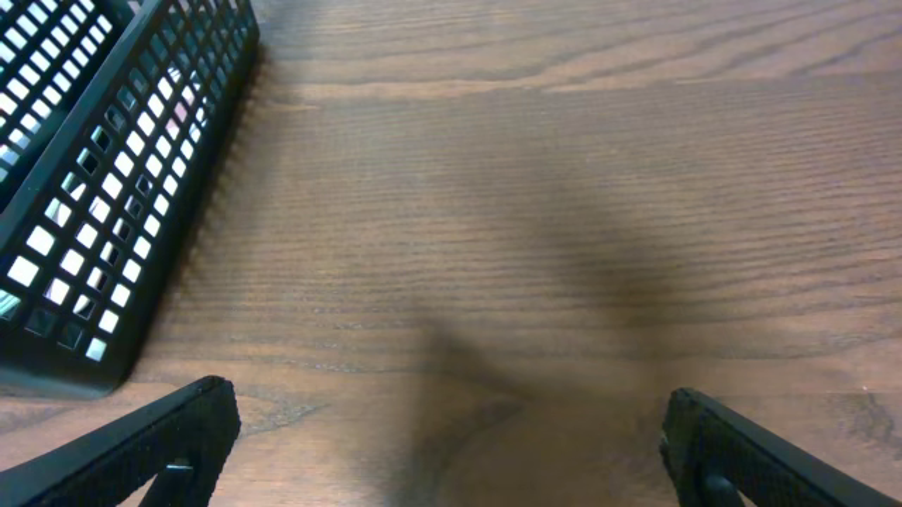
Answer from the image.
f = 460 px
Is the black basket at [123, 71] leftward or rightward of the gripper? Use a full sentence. The black basket lies to the gripper's left.
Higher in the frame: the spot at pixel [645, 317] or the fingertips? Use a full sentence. In the frame, the spot at pixel [645, 317] appears higher than the fingertips.
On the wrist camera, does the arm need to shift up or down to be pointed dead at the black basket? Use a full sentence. To aim directly at the black basket, the end effector must shift, in its own camera frame, up.
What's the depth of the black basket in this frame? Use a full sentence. From the viewpoint of this photo, the black basket is 19.0 centimeters away.
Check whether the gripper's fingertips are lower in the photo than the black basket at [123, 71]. Yes.
